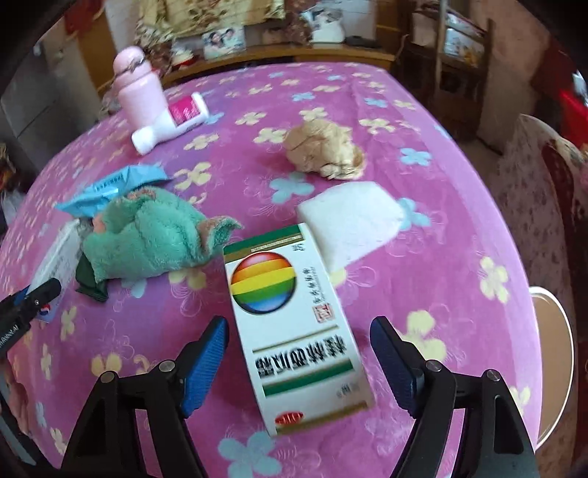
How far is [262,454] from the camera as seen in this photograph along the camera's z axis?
0.09m

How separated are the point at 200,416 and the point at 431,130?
0.39m

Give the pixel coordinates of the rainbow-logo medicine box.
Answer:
[290, 324]

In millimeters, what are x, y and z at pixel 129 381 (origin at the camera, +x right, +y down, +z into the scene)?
(-64, 47, 61)

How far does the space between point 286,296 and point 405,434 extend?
4.23 inches

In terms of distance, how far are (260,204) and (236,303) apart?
9.4cm

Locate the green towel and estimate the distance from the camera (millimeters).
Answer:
(147, 239), 114 millimeters

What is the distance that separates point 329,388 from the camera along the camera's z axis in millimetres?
86

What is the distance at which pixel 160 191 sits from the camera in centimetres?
12.1

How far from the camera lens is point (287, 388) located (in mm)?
87

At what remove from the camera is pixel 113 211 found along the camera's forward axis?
132 mm

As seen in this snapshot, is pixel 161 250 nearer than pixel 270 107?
Yes

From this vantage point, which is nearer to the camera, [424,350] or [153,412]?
[153,412]

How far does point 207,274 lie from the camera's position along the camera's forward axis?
14.7 centimetres

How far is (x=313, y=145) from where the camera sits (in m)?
0.16

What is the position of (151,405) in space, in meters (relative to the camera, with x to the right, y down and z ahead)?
(-0.046, 0.046, 0.050)

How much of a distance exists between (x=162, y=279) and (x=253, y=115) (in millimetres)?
243

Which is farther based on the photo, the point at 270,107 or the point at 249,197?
the point at 270,107

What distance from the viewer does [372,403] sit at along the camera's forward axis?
82mm
